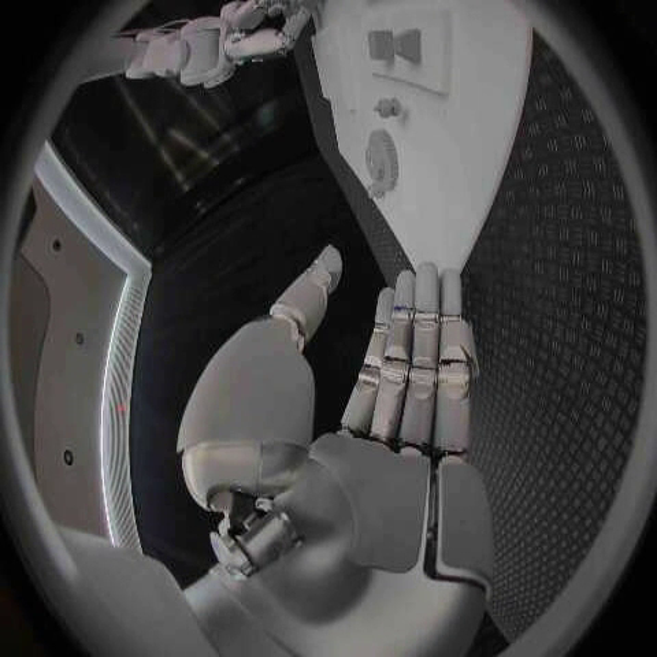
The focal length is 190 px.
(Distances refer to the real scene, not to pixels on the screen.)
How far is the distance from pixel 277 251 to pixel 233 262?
13.03 inches

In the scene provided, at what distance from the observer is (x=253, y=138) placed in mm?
1066

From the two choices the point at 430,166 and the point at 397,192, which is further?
the point at 397,192

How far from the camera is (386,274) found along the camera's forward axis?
35.5 centimetres

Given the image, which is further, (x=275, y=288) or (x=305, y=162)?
(x=305, y=162)

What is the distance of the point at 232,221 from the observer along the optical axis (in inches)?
50.88

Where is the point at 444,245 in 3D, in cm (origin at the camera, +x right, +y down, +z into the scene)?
(11.2, -6.5, 15.2)

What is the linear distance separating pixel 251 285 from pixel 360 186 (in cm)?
95.4

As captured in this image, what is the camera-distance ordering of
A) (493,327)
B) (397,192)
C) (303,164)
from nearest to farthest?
(493,327), (397,192), (303,164)

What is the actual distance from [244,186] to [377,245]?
1.591 meters

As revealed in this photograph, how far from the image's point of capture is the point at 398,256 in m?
0.271

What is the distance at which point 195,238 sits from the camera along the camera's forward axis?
128.2 cm

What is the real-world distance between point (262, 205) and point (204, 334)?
0.914m

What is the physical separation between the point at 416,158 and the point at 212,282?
4.418 feet

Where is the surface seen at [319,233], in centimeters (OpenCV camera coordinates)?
(-6.9, -52.0, 118.5)

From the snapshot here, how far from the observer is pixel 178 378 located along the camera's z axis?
3.049 feet

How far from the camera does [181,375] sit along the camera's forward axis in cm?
93.4

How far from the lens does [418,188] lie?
0.158 metres

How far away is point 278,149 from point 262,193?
337 mm

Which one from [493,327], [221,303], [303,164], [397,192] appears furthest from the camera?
[303,164]

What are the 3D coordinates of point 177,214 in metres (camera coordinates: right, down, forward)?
(-1.345, -0.811, 1.165)

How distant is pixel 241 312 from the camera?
104.2 centimetres

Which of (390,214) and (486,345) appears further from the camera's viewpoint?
(390,214)
